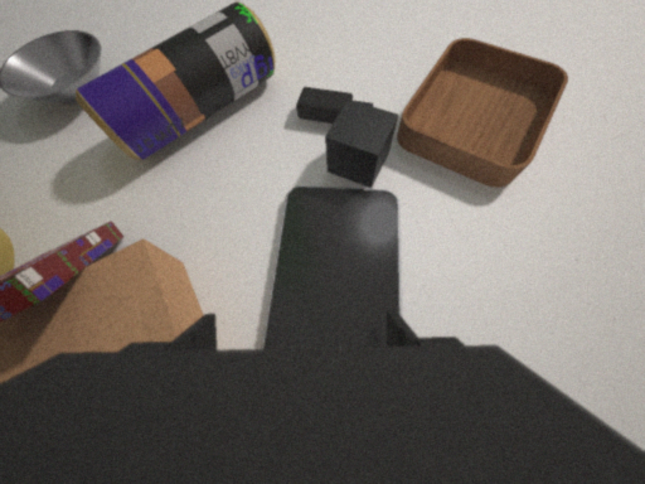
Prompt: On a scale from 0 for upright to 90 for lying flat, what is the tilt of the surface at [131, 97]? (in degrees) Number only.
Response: 50

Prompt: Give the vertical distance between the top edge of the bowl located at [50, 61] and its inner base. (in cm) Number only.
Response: 2.1

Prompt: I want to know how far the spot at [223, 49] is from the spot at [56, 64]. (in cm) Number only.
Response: 18.0

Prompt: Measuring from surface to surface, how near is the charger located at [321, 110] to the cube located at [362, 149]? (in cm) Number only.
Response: 1.0

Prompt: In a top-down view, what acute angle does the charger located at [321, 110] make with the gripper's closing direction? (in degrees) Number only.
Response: 16

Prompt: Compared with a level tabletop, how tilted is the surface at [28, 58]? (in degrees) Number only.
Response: 49

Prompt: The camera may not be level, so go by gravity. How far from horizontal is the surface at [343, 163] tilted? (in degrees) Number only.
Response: 90

